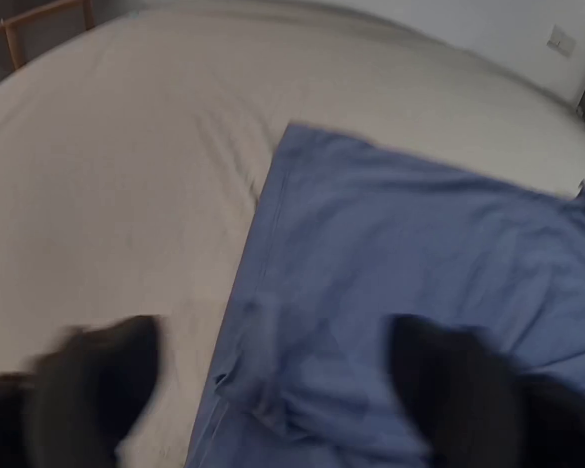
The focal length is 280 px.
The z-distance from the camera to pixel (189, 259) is 8.0 inches.
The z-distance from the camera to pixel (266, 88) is 14.6 inches.
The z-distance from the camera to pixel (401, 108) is 15.6 inches.
